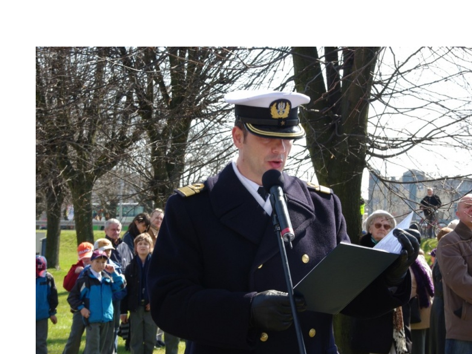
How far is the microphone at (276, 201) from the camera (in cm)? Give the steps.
Edges: (271, 169), (285, 243)
Real size parallel to the image plane ≈ 28.0 cm
Size in the image = √((285 − 271)² + (243 − 169)²) = 75 px
Focal length ≈ 680 px
Depth = focal length × real size ÷ size in the image = 680 × 28.0 ÷ 75 = 253.9 cm
